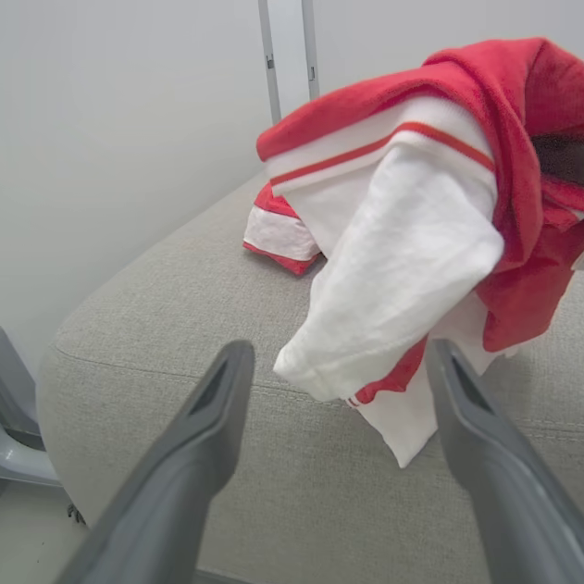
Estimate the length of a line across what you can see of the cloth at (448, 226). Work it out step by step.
Real size ≈ 13.8 cm
Edge pixels: (347, 87), (530, 339)
Apparent size = √((530 - 347)² + (339 - 87)²) = 311 px
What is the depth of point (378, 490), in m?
0.302
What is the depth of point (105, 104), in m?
0.768
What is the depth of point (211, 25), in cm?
105.4
